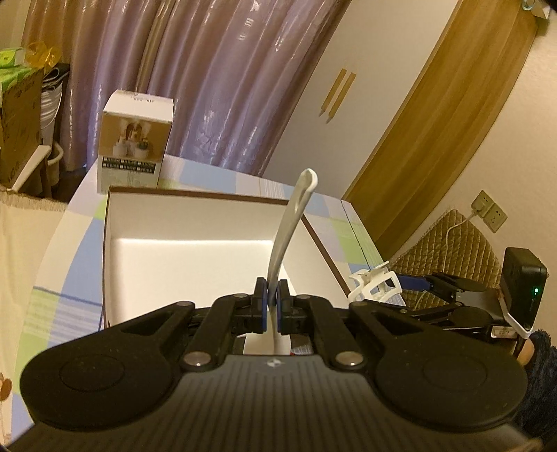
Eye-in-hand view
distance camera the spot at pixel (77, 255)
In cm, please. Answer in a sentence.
That's 33.6 cm.
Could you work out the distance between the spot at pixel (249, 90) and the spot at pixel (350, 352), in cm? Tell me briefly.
approx 151.4 cm
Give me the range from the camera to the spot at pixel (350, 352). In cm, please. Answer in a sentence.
I'd say 6.2 cm.
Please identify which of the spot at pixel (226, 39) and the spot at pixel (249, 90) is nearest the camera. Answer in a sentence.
The closer one is the spot at pixel (226, 39).
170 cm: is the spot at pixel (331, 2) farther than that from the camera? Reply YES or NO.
NO
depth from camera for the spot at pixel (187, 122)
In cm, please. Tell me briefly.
Looks like 143.3 cm.
